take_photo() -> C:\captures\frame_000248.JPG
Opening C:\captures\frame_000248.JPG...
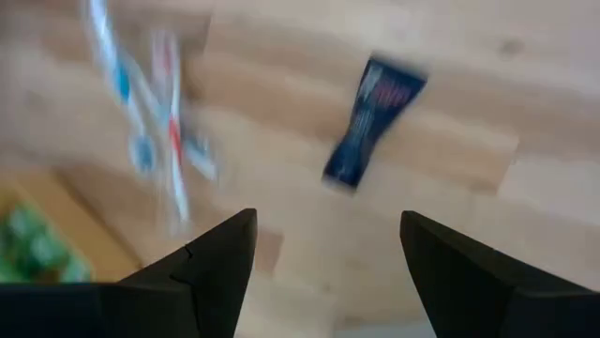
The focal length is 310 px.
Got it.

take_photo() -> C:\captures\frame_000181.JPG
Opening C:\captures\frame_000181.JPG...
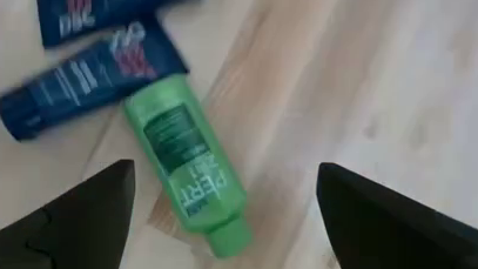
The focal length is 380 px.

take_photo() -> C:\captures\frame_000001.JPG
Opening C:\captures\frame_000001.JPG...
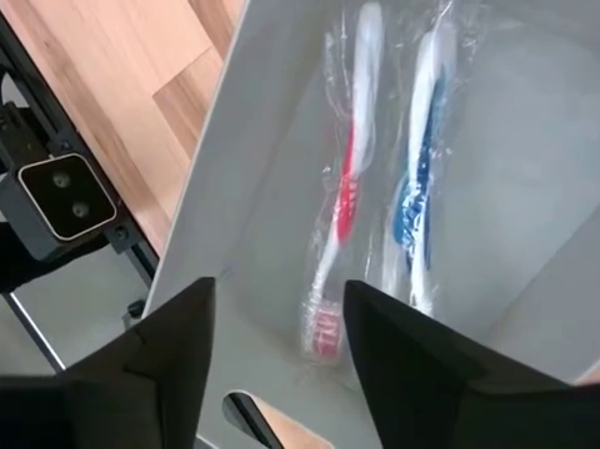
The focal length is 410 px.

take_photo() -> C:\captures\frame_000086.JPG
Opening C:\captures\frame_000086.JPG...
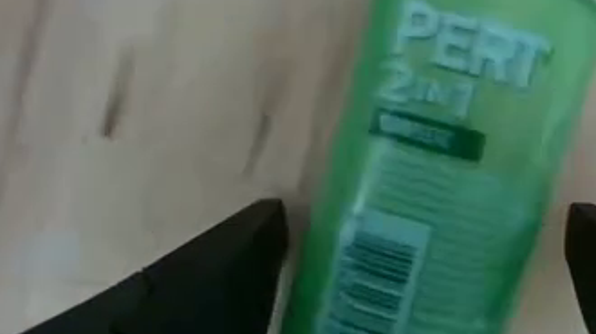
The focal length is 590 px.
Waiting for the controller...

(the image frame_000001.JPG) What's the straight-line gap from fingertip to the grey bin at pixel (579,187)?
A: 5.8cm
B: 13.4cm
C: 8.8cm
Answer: B: 13.4cm
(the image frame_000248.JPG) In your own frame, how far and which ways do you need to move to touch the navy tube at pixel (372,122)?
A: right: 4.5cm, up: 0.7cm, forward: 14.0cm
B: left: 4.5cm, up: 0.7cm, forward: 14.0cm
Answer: A: right: 4.5cm, up: 0.7cm, forward: 14.0cm
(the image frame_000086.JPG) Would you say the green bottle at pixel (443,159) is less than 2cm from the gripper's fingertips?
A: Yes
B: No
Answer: B: No
